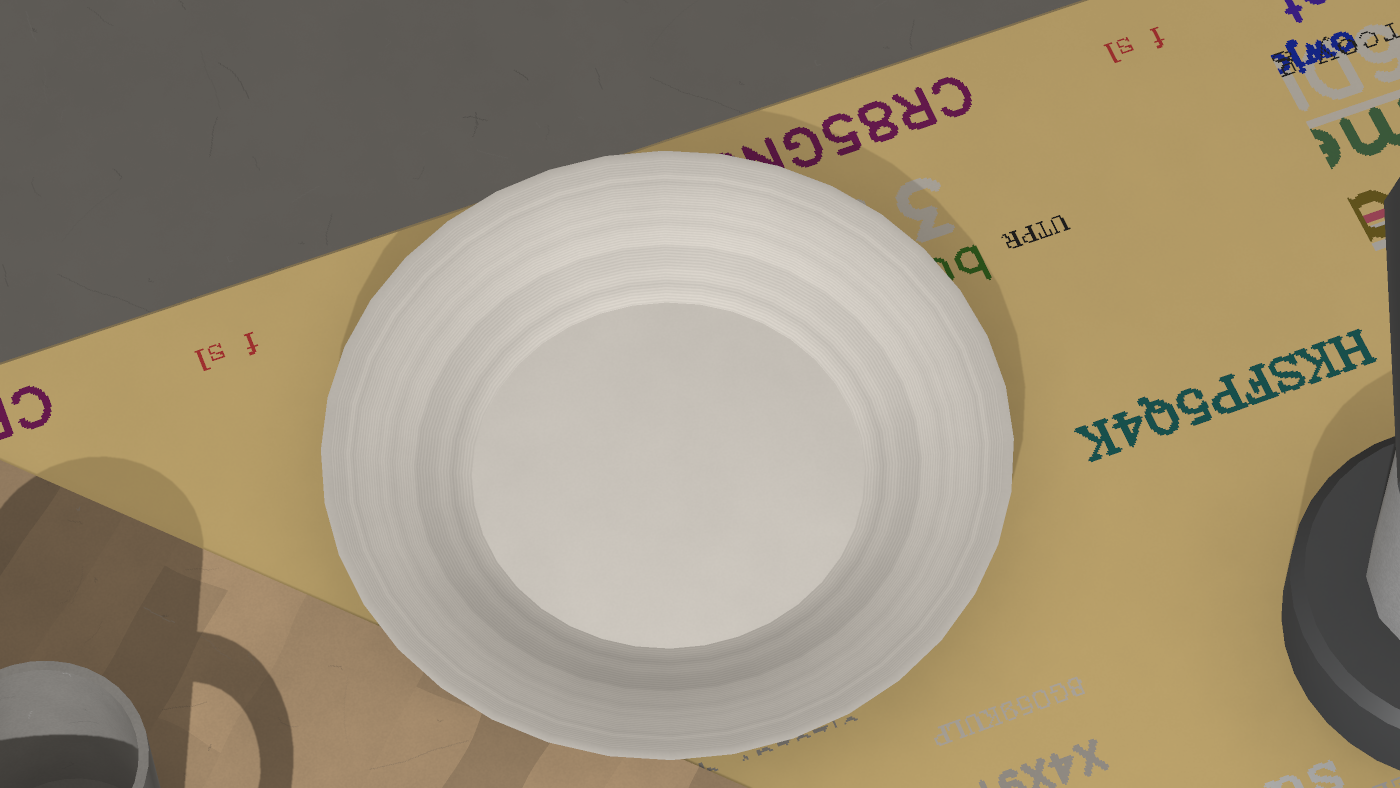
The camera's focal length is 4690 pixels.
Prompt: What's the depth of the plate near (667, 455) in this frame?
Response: 150 cm

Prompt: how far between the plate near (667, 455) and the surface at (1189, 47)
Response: 24 cm

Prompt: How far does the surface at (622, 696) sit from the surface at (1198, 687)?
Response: 18 cm

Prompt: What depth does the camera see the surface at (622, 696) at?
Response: 145 cm

